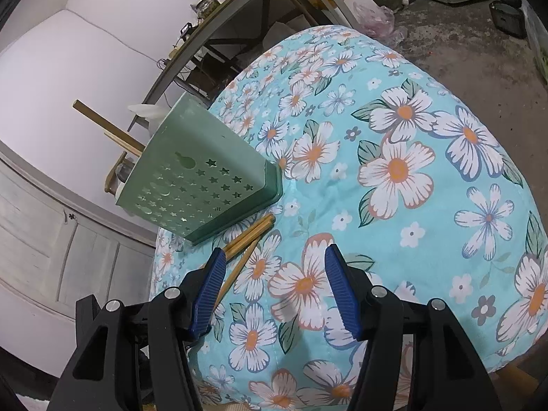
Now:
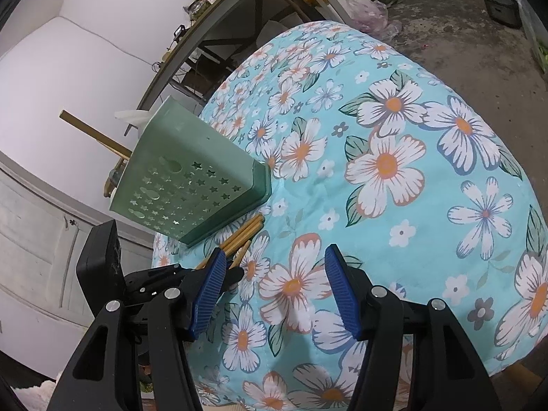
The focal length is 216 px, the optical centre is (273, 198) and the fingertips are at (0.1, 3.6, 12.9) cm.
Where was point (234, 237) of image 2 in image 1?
[243, 235]
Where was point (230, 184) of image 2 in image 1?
[242, 183]
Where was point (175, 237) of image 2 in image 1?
[181, 235]
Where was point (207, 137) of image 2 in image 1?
[222, 135]
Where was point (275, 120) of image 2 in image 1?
[286, 121]
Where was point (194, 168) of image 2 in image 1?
[209, 166]
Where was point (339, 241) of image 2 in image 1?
[352, 241]
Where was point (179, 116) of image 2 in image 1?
[196, 113]
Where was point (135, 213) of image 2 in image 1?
[142, 208]
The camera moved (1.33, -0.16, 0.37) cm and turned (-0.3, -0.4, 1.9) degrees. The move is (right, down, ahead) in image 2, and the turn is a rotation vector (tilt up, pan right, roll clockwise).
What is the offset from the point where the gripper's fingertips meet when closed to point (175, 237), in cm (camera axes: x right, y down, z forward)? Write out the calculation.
In image 1: (181, 235)
Lens distortion: small
Corrected for the turn = (181, 235) rotated by (0.3, 0.4, -1.9) degrees = (184, 237)
Disparity in x = 184 - 175 = 9 px, too small to triangulate
Estimated depth ~ 30.2 cm
Right of the camera ~ -14.9 cm
Down from the camera ~ 6.0 cm
From the fingertips = (right, down, depth) - fingertips = (-14.9, 6.0, 30.2) - (0.1, 3.6, 12.9) = (-15.0, 2.4, 17.3) cm
Between the fingers? no
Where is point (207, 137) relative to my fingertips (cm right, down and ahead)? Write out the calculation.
In image 1: (222, 135)
Lens distortion: too large to triangulate
Estimated depth ~ 19.7 cm
Right of the camera ~ -6.4 cm
Down from the camera ~ -5.9 cm
From the fingertips = (right, down, depth) - fingertips = (-6.4, -5.9, 19.7) - (0.1, 3.6, 12.9) = (-6.5, -9.5, 6.8) cm
Between the fingers? no
